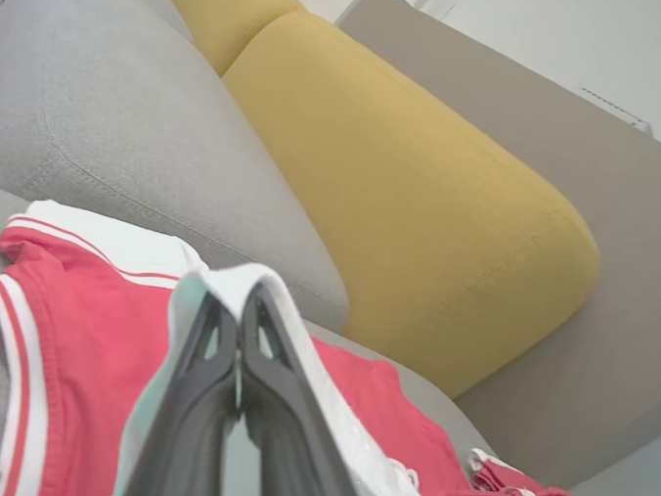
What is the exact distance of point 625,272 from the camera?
0.913 meters

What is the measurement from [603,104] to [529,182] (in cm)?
72.6

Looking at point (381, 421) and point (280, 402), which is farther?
point (381, 421)

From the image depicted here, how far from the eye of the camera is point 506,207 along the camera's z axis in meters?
0.781

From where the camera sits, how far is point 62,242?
0.235 meters

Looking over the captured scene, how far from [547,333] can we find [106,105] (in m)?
0.809

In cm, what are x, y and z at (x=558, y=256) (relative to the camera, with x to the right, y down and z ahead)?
(33.0, 1.4, 77.9)

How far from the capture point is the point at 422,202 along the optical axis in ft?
2.787

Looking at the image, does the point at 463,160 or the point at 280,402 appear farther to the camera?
the point at 463,160

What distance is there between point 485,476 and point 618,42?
134.7cm

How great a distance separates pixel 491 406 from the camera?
946mm

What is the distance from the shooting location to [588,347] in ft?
2.941

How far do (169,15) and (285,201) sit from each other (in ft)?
3.389

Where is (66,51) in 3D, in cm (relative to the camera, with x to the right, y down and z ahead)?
(-34.6, -26.3, 58.2)

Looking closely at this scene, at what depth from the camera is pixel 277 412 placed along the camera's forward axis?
0.237 feet

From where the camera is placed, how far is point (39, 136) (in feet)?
1.392

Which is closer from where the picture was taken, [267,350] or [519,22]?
[267,350]

